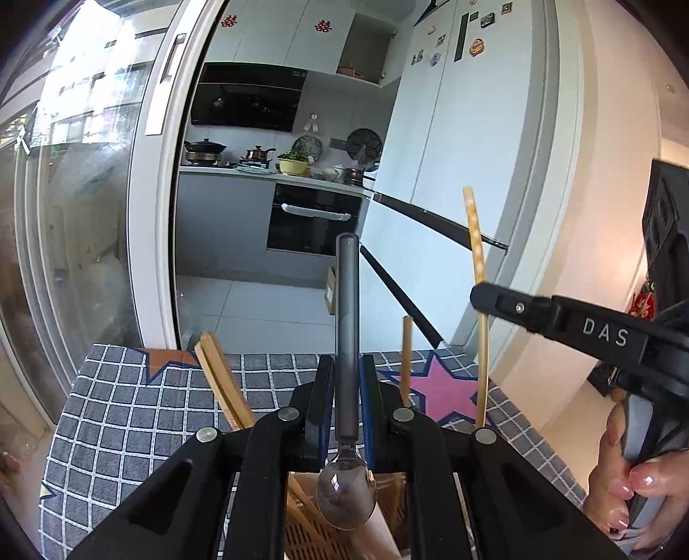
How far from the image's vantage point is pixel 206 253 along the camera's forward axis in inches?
64.18

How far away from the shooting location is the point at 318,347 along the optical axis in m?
1.379

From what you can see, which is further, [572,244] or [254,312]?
[254,312]

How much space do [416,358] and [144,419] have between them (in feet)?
1.593

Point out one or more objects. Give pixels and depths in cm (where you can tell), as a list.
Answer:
- grey spoon (347,328): 12.6 cm
- single stick (406,358): 17.8 cm
- grey checked tablecloth (121,414)
- utensil holder (302,539)

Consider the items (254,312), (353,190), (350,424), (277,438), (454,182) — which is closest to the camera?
(277,438)

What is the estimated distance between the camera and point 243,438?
0.073m

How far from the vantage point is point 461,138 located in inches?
23.74

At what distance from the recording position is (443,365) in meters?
0.508

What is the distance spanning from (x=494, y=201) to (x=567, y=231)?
0.190 meters

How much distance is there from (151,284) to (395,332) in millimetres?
767

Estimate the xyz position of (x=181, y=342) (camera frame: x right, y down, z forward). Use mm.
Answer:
(-284, 81, 386)

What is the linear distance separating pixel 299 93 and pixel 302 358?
1923mm

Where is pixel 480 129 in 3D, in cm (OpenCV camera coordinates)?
(34.3, -42.5, 52.6)

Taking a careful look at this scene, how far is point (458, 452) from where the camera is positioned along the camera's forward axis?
0.065m

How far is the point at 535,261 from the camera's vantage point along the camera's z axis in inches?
15.81

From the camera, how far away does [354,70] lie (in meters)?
1.425

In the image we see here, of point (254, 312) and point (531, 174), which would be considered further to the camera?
point (254, 312)
